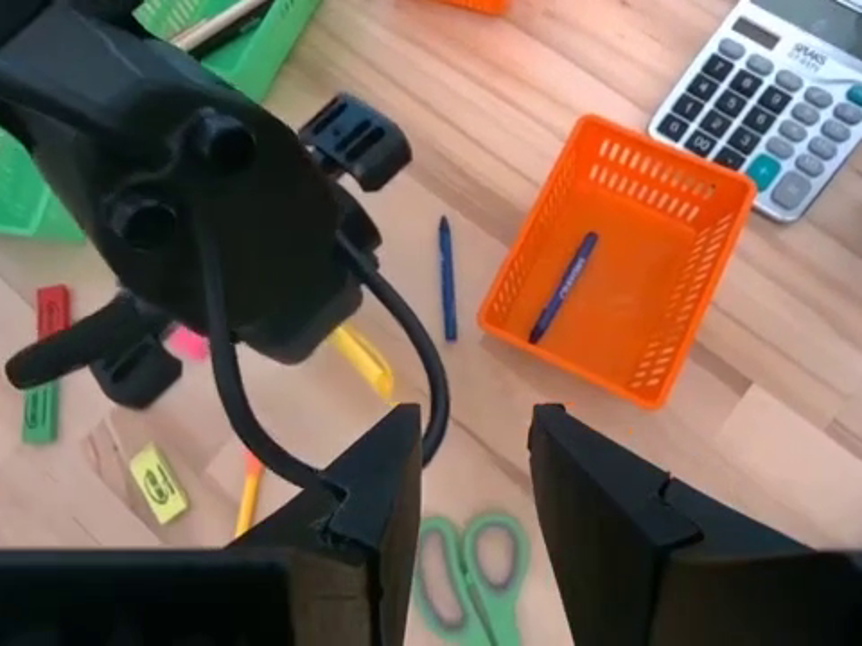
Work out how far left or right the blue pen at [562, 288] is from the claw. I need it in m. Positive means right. 0.078
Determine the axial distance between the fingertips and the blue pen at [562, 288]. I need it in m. 0.273
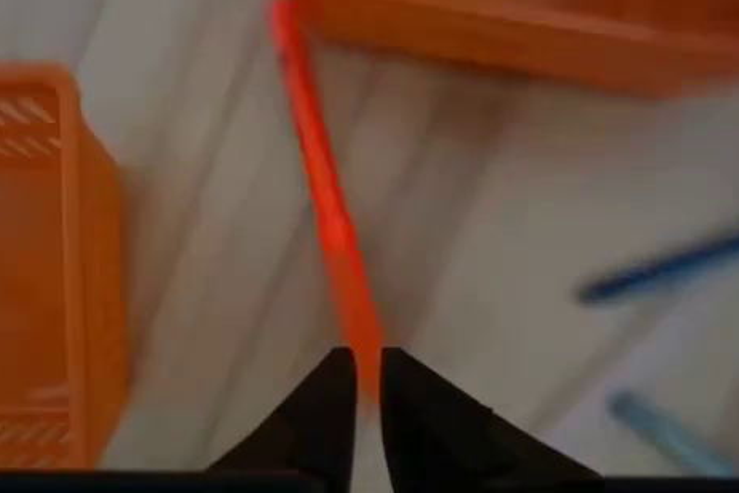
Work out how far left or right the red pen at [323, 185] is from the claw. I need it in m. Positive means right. -0.012
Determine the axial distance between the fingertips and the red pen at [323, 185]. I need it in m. 0.077
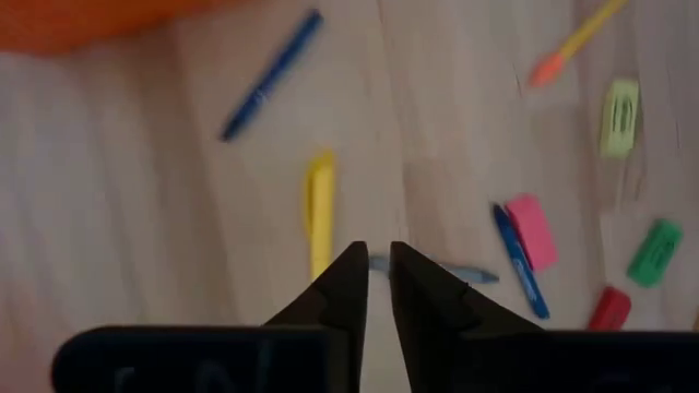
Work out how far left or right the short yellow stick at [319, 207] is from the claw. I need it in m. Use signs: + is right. -0.029
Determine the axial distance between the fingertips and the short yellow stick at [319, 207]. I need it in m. 0.091
